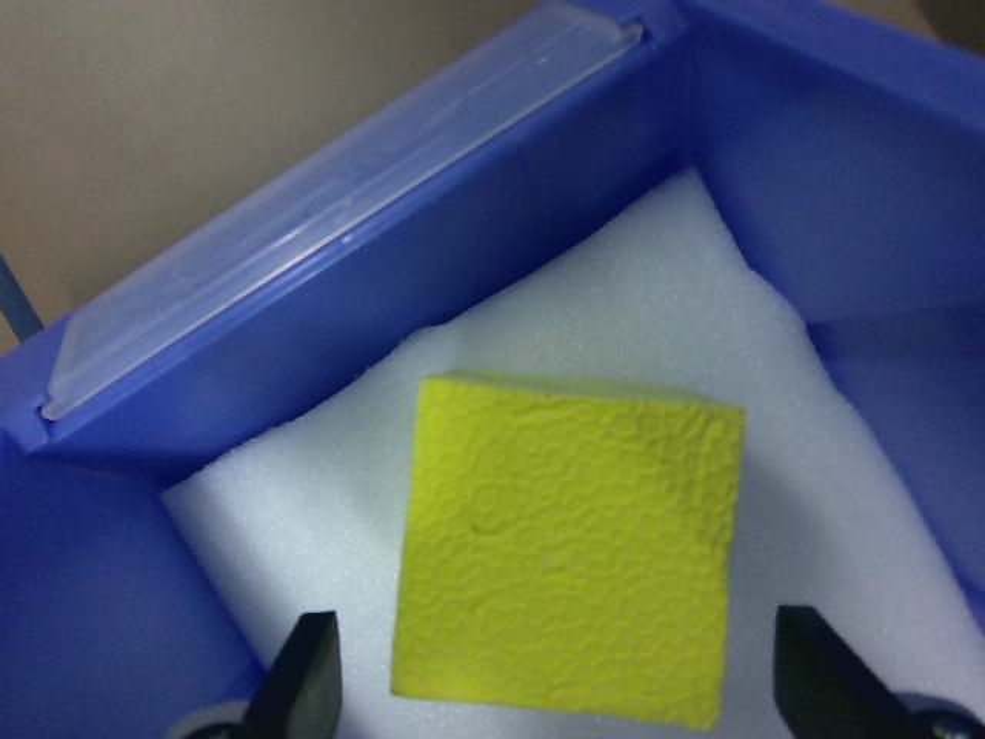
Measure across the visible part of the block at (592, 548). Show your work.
True size: about 5.7 cm
Opposite edges: (406, 529), (726, 562)
Apparent size = sqrt((726 - 406)^2 + (562 - 529)^2) = 322 px
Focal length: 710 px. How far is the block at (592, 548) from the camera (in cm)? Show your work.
Distance from the camera = focal length * true size / apparent size = 710 * 5.7 / 322 = 12.6 cm
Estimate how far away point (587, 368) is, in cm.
18.9
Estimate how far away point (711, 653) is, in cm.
12.6
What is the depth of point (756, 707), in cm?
18.6
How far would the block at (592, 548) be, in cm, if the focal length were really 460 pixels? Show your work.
Distance from the camera = focal length * true size / apparent size = 460 * 5.7 / 322 = 8.1 cm
